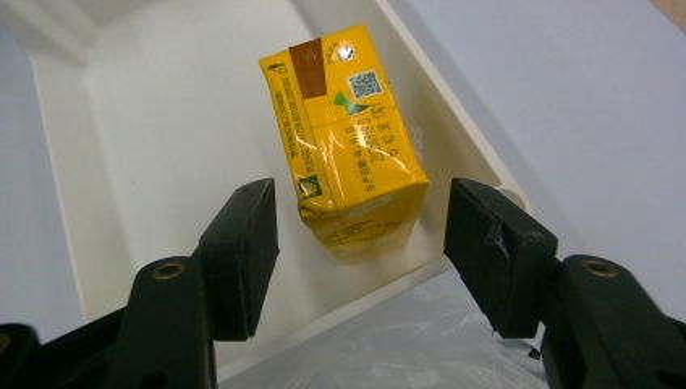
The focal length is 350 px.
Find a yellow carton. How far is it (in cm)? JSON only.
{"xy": [361, 182], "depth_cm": 10.9}
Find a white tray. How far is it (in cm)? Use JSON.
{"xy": [160, 125], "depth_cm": 24.9}
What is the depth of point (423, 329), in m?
0.180
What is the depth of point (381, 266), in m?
0.199
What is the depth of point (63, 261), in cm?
22.6
